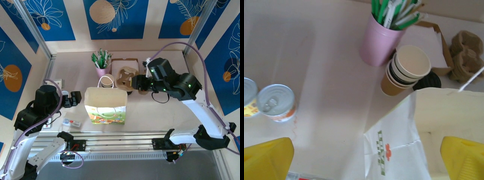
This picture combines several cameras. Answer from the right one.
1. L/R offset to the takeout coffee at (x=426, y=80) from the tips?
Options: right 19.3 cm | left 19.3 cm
right 19.3 cm
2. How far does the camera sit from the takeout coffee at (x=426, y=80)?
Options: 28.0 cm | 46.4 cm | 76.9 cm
46.4 cm
